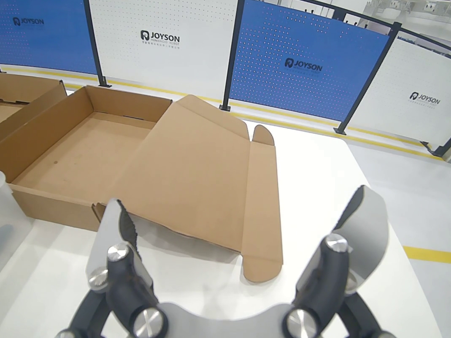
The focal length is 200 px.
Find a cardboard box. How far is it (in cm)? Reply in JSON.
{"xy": [185, 167], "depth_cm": 34.8}
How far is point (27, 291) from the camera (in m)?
0.224
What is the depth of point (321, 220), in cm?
37.5
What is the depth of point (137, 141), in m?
0.443
